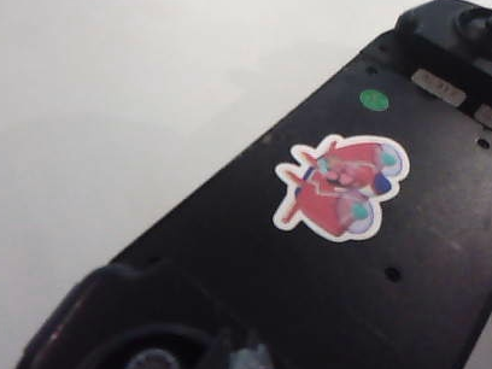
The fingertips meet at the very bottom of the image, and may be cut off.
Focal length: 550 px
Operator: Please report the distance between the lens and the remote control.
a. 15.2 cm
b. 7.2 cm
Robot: a
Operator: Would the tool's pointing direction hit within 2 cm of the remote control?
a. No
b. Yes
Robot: a
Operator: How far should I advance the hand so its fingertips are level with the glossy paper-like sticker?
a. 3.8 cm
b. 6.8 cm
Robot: b
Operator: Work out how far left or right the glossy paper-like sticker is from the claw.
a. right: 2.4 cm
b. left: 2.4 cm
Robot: a
